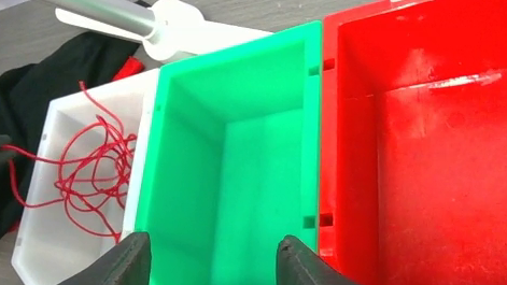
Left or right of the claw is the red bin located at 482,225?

right

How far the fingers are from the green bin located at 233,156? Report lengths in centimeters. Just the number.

22.3

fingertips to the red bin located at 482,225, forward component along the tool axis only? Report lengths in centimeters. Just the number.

6.8

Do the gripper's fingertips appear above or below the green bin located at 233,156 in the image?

below

